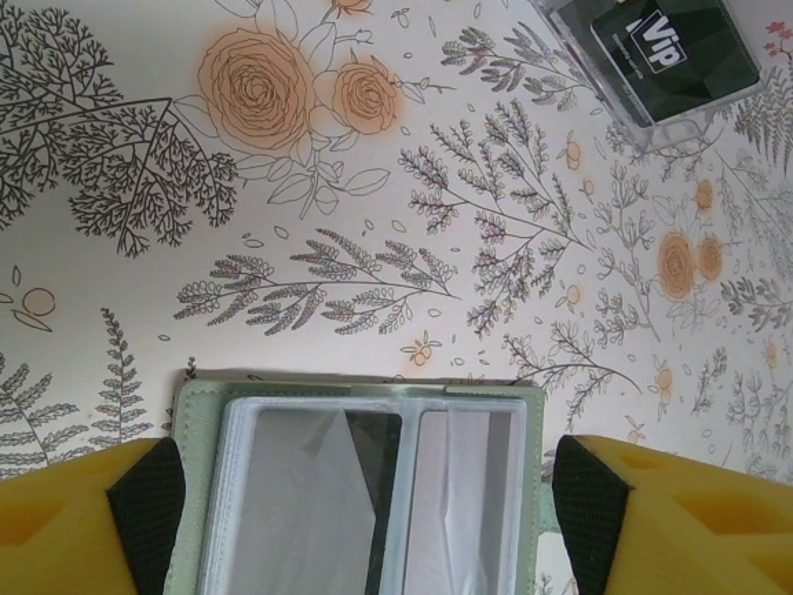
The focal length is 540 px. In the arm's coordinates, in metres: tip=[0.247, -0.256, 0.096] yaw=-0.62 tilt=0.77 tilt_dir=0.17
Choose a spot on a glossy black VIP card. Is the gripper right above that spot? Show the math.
Glossy black VIP card: at (665, 30)
Spot straight below the gripper: (215, 396)
Error right in the image ≈ 0.195 m
Error up in the image ≈ 0.149 m
Image right, in the arm's axes = (cos(yaw), sin(yaw)) = (cos(-0.62), sin(-0.62)) = (0.814, -0.581)
Image up, in the arm's axes = (-sin(yaw), cos(yaw)) = (0.581, 0.814)
Move = error right × image right + error up × image up = 0.195 × (0.814, -0.581) + 0.149 × (0.581, 0.814) = (0.245, 0.008) m
Target = tip + move = (0.247, -0.256) + (0.245, 0.008) = (0.492, -0.248) m
Length of the move = √(0.245² + 0.008²) = 0.245 m
Lined up (within 0.02 m)? 0.245 ≥ 0.02, so no
